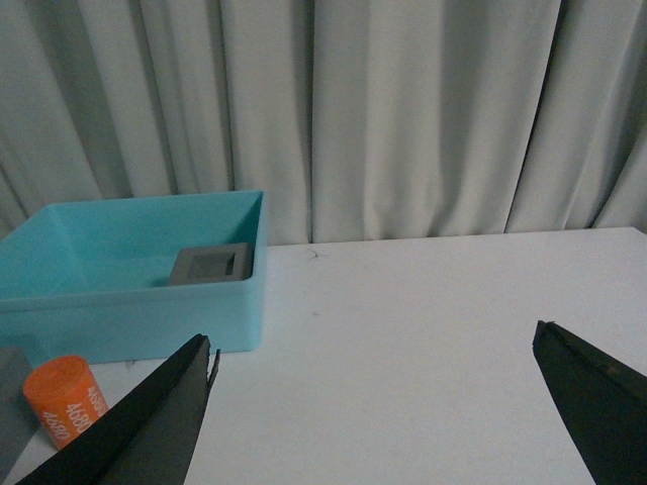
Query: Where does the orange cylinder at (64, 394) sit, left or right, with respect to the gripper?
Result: Left, I think.
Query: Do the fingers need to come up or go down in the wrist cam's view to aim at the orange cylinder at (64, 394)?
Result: Down, in its own frame.
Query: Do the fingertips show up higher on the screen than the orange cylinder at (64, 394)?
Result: Yes.
